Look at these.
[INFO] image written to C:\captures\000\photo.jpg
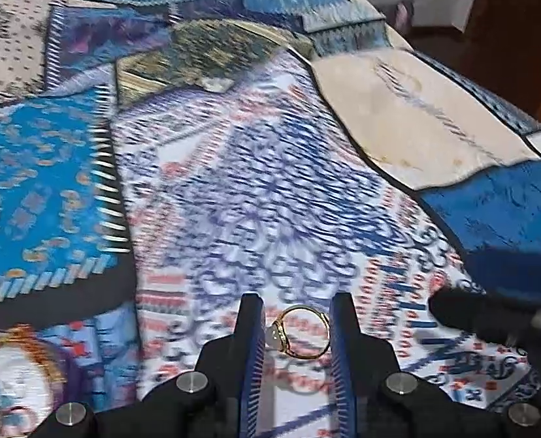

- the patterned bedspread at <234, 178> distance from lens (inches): 8.6
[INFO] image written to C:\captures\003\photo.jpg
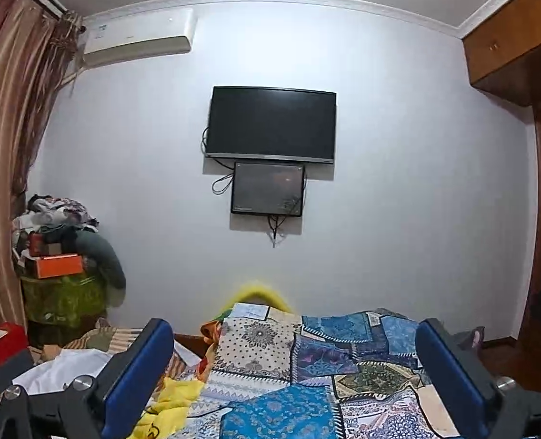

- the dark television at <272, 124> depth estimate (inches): 64.1
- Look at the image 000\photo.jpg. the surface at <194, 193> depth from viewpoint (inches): 9.5
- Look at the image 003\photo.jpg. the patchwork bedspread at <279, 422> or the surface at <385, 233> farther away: surface at <385, 233>
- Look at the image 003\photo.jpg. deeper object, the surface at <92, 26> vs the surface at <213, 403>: surface at <92, 26>
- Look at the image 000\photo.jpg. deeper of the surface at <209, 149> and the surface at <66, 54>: surface at <66, 54>
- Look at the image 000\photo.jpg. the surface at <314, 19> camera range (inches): 22.4
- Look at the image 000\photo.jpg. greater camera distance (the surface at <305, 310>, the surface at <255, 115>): surface at <255, 115>
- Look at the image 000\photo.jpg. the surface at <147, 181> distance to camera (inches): 10.7
